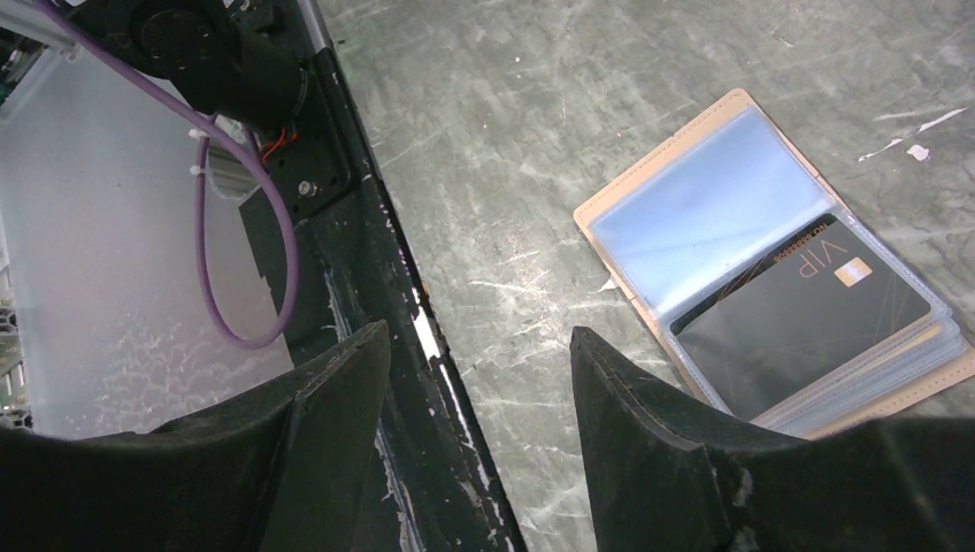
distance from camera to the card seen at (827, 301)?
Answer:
~0.208 m
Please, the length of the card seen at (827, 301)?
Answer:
~0.085 m
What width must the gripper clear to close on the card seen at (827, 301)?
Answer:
~0.053 m
